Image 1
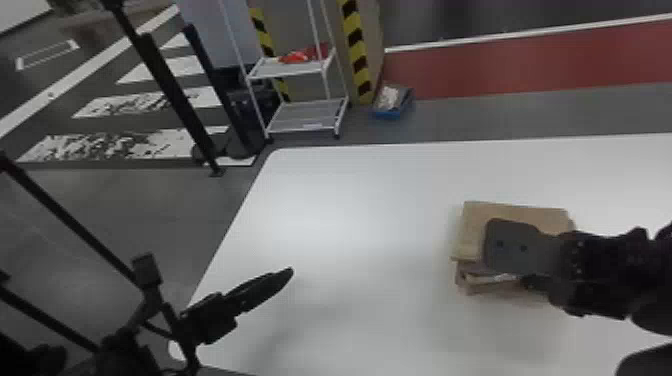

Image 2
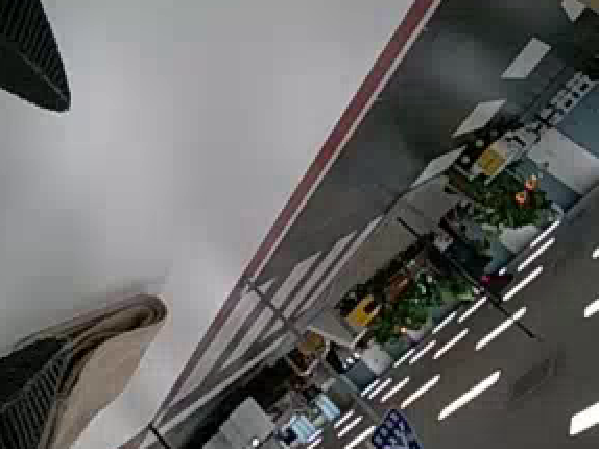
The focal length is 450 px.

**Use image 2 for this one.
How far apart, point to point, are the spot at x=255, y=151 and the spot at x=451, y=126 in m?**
That's roughly 5.69 m.

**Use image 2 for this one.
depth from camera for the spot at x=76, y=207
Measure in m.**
0.33 m.

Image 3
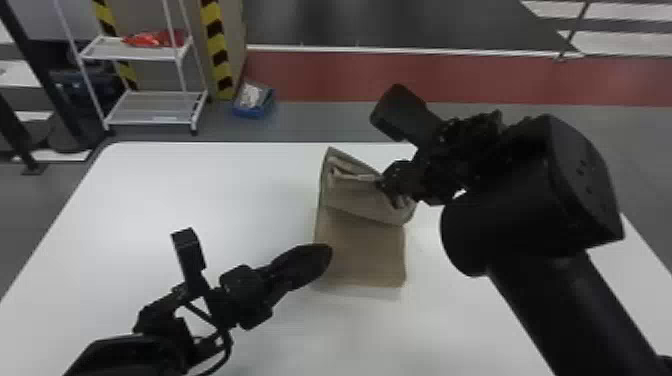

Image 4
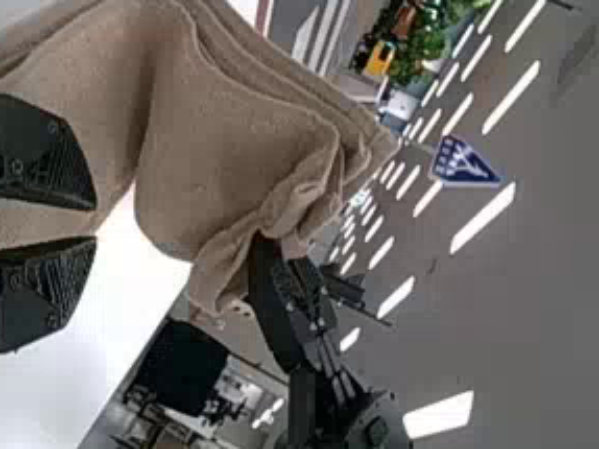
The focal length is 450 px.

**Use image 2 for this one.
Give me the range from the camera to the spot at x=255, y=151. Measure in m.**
0.49 m.

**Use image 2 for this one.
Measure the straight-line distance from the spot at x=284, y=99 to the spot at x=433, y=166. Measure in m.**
~6.57 m

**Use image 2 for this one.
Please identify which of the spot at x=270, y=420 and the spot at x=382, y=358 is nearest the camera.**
Pretty sure it's the spot at x=270, y=420.

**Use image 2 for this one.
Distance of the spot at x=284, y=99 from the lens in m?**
Close to 0.46 m.

